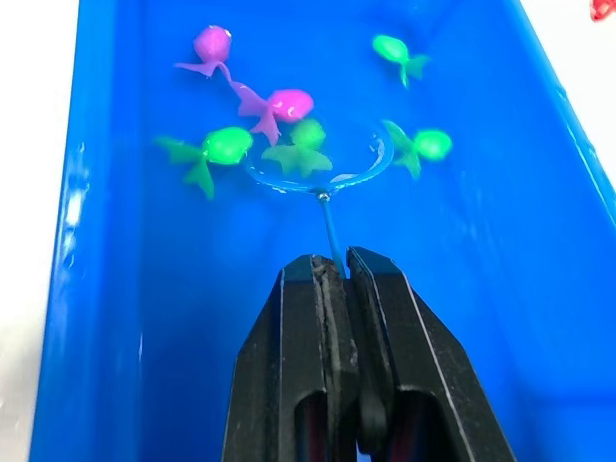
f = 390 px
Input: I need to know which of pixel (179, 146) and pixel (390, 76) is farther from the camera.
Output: pixel (390, 76)
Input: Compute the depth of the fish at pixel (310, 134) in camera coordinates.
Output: 0.199 m
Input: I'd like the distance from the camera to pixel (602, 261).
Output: 0.162 m
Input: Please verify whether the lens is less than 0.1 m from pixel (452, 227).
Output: no
